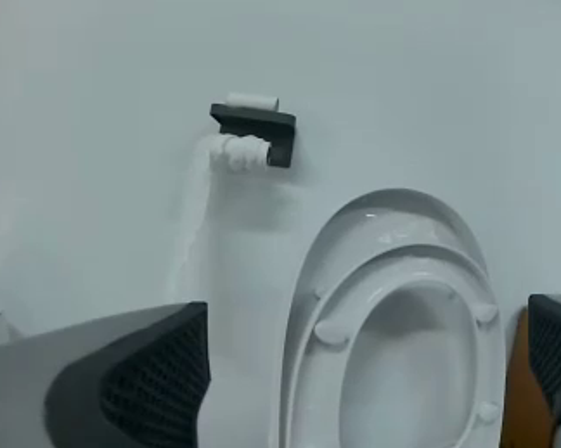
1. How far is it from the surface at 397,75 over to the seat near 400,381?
approx. 66.8 centimeters
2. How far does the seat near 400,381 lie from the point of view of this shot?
approx. 37.3 centimeters
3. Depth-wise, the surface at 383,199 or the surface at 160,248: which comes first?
the surface at 383,199
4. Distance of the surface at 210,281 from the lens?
approx. 61.9 centimeters
